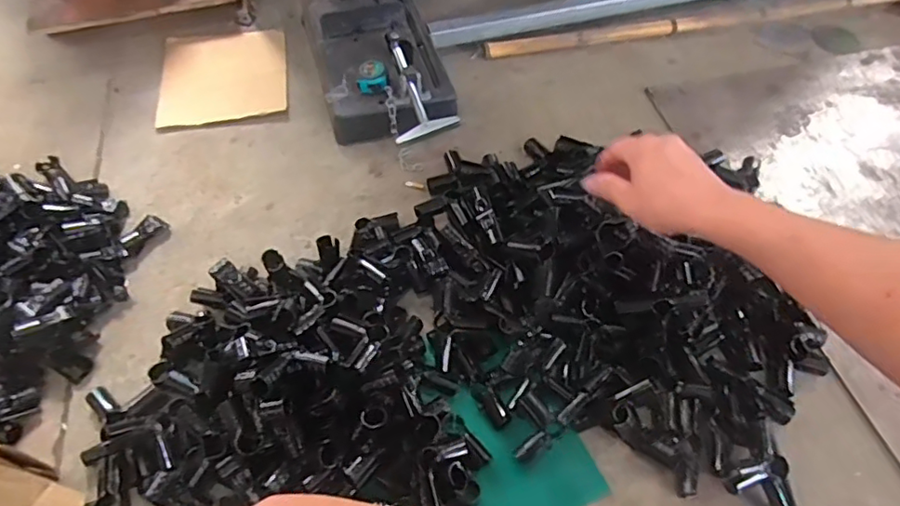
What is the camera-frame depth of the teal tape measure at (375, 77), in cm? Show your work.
Opposite edges: (373, 60), (373, 94)
Actual size across the view ≈ 6.6 cm
Size in the image = 94 - 60 = 34 px
Focal length ≈ 580 px
Distance from the camera = focal length * actual size / size in the image = 580 * 6.6 / 34 = 112.6 cm
